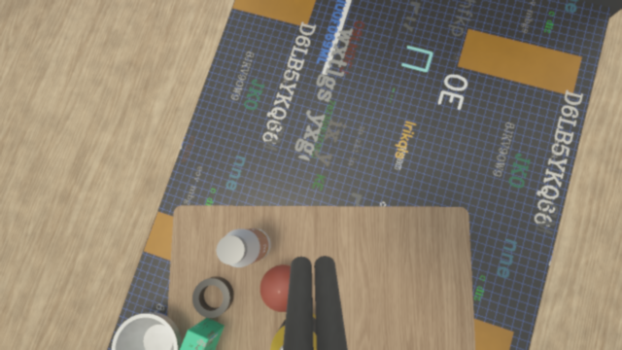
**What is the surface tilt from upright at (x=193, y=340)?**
About 90 deg

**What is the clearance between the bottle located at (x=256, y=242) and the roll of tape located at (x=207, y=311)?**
About 3.8 centimeters

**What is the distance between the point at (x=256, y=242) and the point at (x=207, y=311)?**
About 13.2 centimeters

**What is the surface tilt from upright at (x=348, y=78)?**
About 90 deg

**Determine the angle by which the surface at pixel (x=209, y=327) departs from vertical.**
About 0 deg

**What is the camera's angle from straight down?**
About 9 deg

